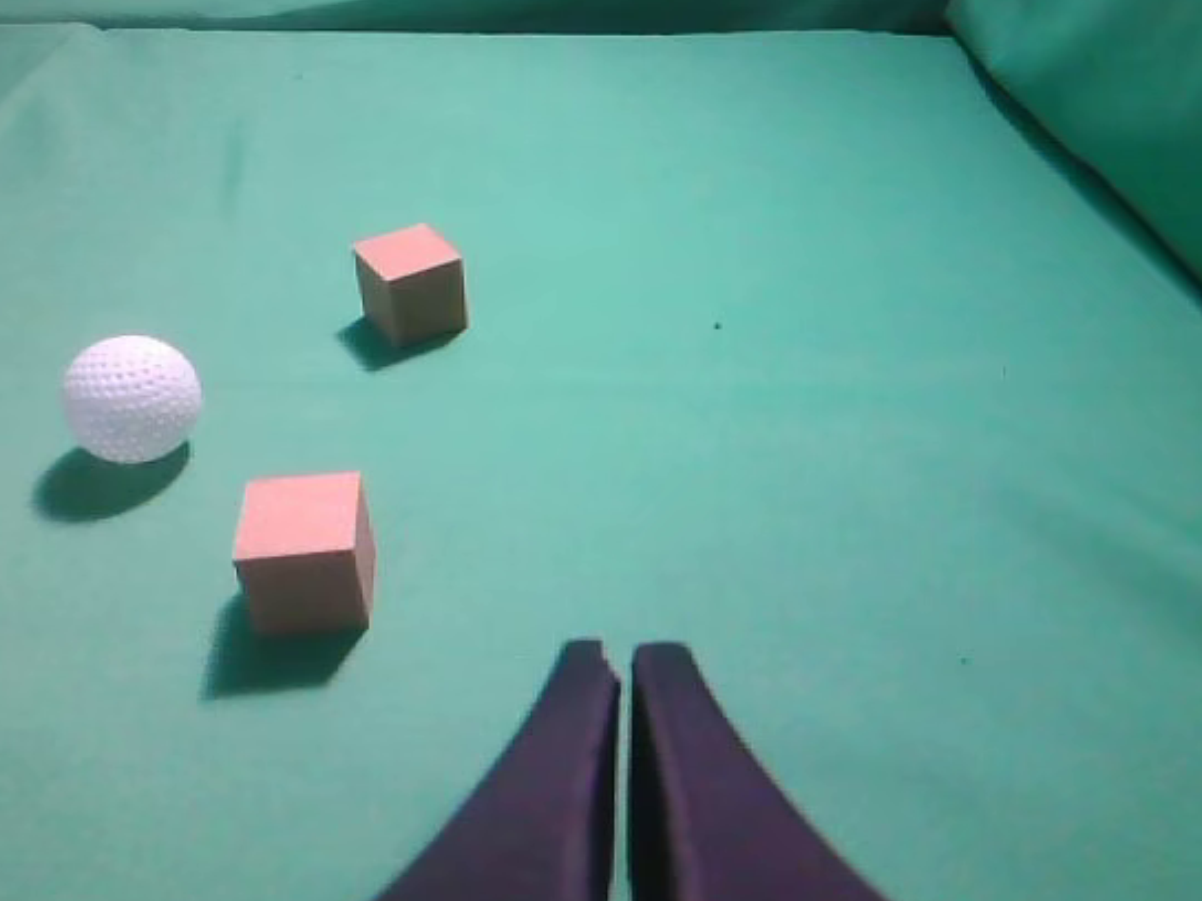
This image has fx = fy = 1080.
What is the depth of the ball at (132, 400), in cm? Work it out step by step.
Physical size ≈ 4.0 cm
Opposite edges: (132, 334), (132, 462)
Apparent size = 462 - 334 = 128 px
Distance from the camera = focal length * physical size / apparent size = 1080 * 4.0 / 128 = 33.8 cm
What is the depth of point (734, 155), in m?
0.542
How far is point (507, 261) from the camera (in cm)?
45.9
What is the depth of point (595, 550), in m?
0.322
